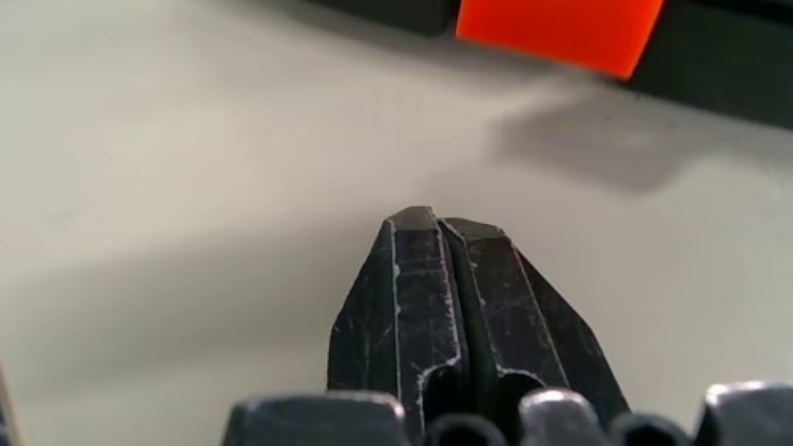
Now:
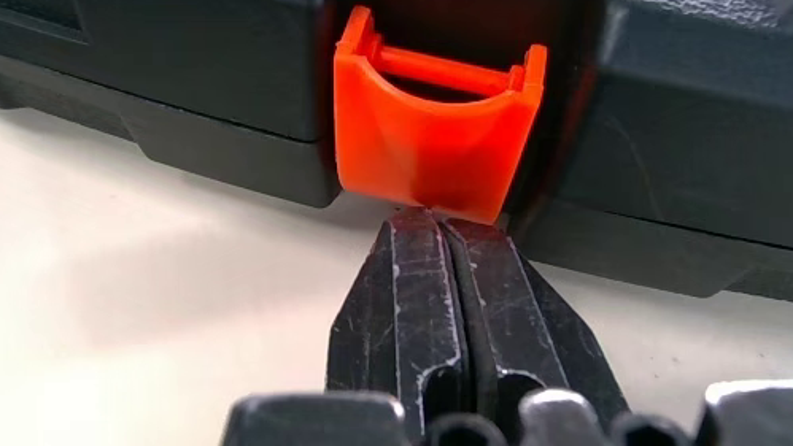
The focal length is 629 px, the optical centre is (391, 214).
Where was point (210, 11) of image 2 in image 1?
out of view
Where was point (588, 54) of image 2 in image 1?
out of view
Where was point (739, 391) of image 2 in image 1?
on the gripper
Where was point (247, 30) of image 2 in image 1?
out of view
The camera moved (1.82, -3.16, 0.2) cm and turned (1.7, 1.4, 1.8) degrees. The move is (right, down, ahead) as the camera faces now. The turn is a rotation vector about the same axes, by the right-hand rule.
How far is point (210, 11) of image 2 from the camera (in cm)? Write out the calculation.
In image 1: out of view, so can't triangulate
Estimated depth ≈ 8.4 cm
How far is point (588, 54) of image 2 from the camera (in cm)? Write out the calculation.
In image 1: out of view, so can't triangulate
Estimated depth ≈ 7.6 cm
